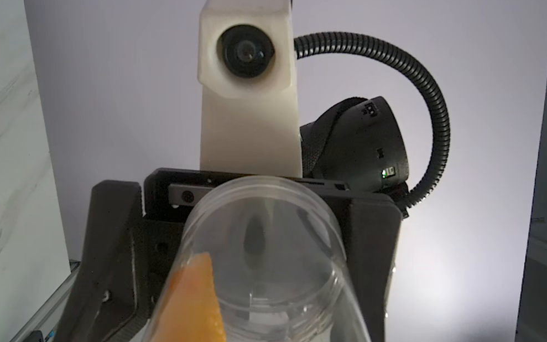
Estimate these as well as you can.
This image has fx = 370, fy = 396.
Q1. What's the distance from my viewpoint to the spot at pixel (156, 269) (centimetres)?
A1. 17.9 cm

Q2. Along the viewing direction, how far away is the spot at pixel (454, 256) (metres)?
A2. 0.825 m

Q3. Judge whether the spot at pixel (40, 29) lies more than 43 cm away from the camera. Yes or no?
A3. Yes

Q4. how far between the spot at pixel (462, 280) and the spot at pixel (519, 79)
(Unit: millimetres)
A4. 402 mm

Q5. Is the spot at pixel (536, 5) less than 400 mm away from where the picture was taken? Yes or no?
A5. No

